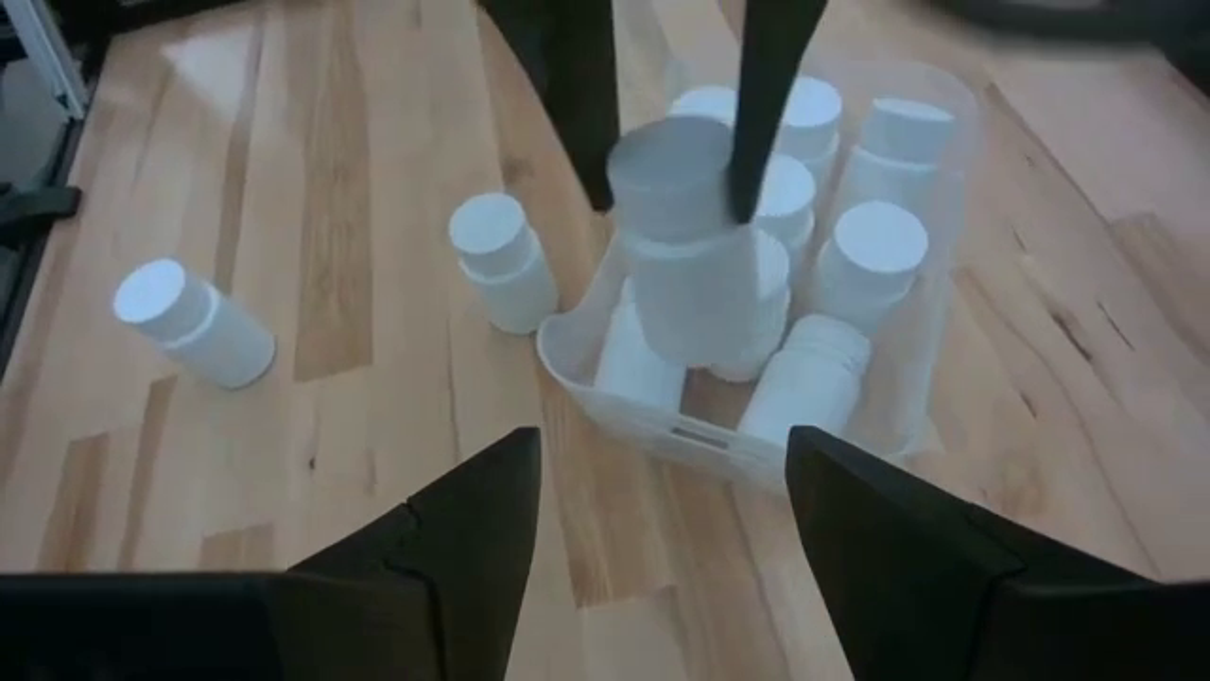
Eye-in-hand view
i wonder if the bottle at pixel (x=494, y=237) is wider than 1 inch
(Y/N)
Y
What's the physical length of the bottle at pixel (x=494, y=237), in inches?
2.9
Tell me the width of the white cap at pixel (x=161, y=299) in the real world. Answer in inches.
1.6
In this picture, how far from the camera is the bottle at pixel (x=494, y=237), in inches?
10.8
